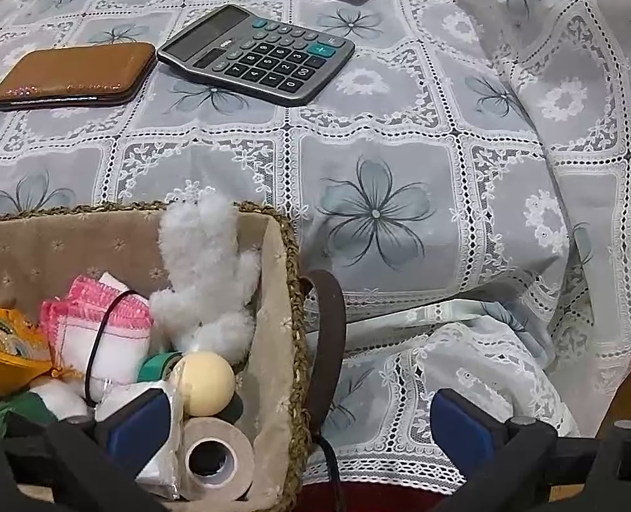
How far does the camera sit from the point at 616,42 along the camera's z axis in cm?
25.8

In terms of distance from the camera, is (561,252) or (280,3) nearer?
(561,252)

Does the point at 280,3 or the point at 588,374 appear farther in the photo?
the point at 280,3

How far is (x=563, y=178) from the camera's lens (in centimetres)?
29.6

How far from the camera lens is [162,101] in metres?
0.355

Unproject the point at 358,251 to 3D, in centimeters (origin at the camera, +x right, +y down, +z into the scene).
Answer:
(2.6, -0.3, 29.1)

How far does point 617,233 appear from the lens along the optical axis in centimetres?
24.8

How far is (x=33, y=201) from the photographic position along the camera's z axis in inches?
11.45

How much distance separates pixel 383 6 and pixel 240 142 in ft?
0.899

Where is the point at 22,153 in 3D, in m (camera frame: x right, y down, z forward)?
(-0.226, -0.082, 0.313)

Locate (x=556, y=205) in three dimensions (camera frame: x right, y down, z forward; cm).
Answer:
(16.9, -3.7, 30.2)

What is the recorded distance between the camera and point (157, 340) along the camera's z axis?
27.1 centimetres

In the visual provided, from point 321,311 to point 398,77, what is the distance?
0.246 metres

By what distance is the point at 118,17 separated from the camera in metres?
0.470

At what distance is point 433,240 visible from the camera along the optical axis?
288 millimetres

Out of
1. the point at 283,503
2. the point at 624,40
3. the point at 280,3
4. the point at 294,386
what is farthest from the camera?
the point at 280,3

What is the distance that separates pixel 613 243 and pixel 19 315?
35.9 centimetres

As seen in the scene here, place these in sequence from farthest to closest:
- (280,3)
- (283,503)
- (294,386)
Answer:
1. (280,3)
2. (294,386)
3. (283,503)

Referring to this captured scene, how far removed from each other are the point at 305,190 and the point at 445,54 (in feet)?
0.697

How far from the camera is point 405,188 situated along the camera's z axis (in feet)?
0.986

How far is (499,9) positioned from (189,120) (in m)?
0.302

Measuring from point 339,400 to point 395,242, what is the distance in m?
0.101
